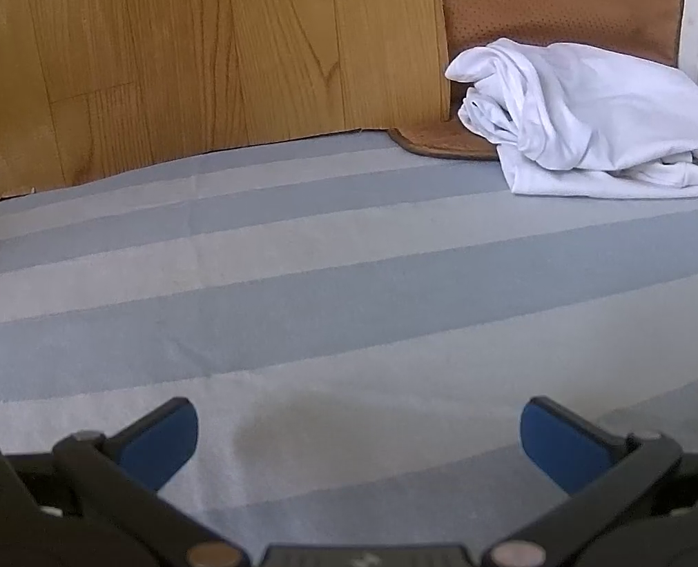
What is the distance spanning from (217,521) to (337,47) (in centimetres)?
40.1

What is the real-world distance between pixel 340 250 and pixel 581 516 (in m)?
0.209

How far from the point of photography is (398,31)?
42.1 centimetres

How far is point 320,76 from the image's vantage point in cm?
43.5

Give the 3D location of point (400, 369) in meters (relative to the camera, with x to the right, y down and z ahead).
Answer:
(0.019, 0.032, 0.189)

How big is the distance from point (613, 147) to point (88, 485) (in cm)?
34.8

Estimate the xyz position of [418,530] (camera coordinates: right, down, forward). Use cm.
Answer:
(1.9, 6.9, 13.2)

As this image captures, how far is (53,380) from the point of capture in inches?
7.53

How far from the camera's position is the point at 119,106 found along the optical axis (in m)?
0.408

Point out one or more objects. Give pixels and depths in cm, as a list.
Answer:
- wood-grain panel (111, 2): 35.8 cm
- bed (284, 292): 23.5 cm

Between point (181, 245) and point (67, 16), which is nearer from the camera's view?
point (181, 245)

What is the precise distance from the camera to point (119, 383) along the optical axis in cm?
19.0

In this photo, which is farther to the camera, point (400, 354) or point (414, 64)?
point (414, 64)

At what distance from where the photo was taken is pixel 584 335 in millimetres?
195

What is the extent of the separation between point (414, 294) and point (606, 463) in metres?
0.142

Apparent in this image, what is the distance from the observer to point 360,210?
12.01 inches

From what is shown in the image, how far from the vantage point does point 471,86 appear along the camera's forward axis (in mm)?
451

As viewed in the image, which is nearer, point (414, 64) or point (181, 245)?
point (181, 245)
